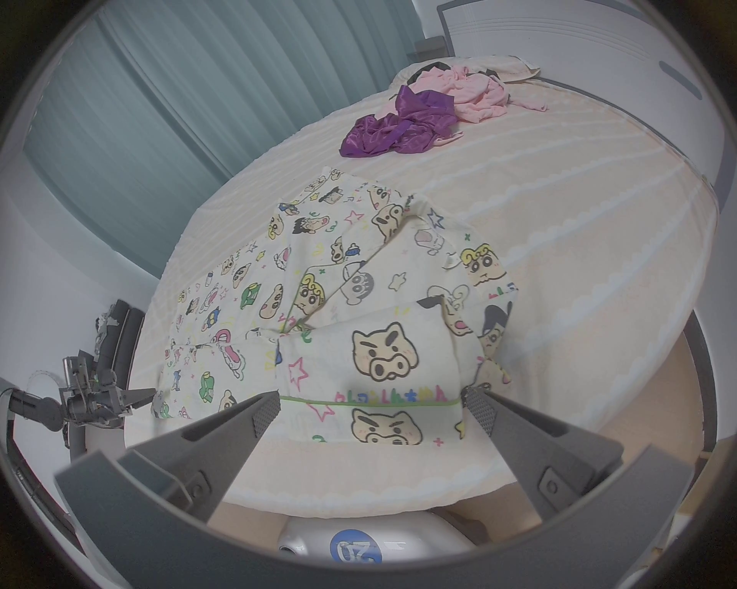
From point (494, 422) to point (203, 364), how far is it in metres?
0.347

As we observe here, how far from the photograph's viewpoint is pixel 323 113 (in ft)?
3.476

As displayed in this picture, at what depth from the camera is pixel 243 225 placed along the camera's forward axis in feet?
1.457

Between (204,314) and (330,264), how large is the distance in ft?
0.979

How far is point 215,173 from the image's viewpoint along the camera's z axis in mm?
1128

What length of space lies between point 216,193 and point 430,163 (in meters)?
1.349

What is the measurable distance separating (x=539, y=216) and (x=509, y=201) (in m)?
0.041

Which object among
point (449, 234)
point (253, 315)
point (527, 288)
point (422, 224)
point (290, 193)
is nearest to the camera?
point (527, 288)

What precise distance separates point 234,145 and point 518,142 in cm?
164.9

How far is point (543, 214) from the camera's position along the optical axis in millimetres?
170

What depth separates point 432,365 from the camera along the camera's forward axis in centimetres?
12.6

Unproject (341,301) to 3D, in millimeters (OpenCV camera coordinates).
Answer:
(-28, 8, 214)

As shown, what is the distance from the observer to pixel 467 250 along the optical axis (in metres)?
0.178

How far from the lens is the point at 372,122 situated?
395 mm

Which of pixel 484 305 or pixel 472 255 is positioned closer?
pixel 484 305

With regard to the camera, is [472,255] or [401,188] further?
[401,188]

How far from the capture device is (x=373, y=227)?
0.227m

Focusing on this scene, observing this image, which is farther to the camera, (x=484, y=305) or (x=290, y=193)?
(x=290, y=193)

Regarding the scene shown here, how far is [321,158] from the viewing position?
1.527 ft

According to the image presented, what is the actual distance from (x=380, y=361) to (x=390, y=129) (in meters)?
0.407

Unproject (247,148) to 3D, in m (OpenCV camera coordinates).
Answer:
(-0.860, -1.045, 1.086)

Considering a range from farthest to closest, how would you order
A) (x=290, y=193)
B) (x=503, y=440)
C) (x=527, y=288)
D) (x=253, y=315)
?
1. (x=290, y=193)
2. (x=253, y=315)
3. (x=527, y=288)
4. (x=503, y=440)

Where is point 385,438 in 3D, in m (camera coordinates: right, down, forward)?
(0.014, 0.108, 0.129)
